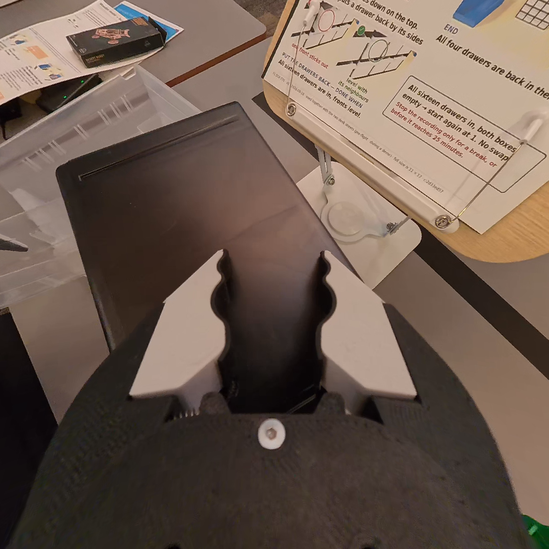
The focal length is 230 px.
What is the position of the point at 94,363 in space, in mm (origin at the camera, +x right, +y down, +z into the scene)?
(-264, 131, 337)

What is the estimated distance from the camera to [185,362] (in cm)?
6.8

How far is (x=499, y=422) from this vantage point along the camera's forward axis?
0.307m

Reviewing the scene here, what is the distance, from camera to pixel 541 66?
0.543ft

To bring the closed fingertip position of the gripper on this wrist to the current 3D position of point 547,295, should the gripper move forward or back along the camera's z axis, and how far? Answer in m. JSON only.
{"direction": "forward", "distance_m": 0.205}

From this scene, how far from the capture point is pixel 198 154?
18.2 cm

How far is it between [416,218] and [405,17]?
16.8cm

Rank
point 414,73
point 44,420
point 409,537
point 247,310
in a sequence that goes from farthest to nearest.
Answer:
point 44,420
point 414,73
point 247,310
point 409,537

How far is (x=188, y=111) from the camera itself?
0.368 m

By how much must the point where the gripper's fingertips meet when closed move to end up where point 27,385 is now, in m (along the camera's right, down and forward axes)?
(-0.356, 0.174, 0.178)

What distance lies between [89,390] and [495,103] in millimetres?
303

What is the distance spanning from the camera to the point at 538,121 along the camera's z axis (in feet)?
0.549

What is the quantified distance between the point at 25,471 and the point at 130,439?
439 mm

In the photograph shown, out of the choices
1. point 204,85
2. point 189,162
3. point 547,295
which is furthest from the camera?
point 204,85

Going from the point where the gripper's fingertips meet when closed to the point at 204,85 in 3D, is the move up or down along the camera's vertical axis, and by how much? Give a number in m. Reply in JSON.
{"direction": "up", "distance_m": 0.410}

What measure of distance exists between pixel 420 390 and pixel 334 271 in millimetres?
60

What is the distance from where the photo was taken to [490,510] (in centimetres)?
4.3

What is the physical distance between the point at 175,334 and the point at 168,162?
155 millimetres

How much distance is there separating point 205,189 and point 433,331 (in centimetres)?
36.8

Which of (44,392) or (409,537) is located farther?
(44,392)

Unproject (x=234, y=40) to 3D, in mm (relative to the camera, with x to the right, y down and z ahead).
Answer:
(-96, -566, 557)

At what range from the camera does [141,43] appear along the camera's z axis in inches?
20.48

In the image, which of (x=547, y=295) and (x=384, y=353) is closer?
(x=384, y=353)

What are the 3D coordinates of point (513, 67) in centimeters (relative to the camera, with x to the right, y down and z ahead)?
(17.9, -15.5, 17.2)

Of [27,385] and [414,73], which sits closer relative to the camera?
[414,73]

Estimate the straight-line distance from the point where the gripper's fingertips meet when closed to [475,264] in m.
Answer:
0.396

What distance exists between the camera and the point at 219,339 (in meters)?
0.076
